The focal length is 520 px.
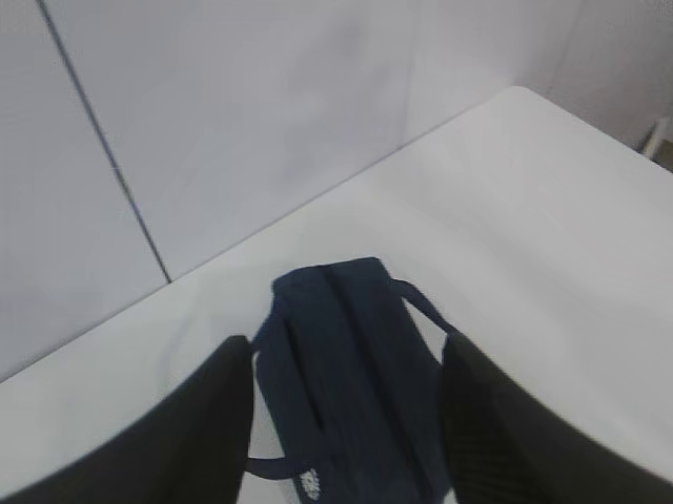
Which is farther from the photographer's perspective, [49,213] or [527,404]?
[49,213]

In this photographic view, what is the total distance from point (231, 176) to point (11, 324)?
0.26 metres

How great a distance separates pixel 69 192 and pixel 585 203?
0.64 meters

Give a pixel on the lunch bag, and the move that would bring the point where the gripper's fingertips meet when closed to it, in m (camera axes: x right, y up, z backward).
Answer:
(347,378), offset (0.005, -0.071, -0.262)

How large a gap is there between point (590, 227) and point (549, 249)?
74 millimetres

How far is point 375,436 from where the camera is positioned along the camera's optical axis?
366 millimetres

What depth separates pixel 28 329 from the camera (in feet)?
1.73

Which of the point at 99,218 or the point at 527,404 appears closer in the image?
the point at 527,404

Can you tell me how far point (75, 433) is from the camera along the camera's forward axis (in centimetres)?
55.0

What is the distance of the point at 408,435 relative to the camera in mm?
367

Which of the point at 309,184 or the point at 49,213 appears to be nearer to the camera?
the point at 49,213

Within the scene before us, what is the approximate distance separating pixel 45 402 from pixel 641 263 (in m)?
0.73

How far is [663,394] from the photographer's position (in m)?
0.57

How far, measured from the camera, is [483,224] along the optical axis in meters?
0.71

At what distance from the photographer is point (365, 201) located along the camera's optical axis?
0.73 meters

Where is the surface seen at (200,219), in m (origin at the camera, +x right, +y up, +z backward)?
(-0.153, 0.017, -0.579)

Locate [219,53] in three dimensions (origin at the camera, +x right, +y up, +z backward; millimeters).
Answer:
(-101, 157, -448)

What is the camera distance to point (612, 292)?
25.45 inches
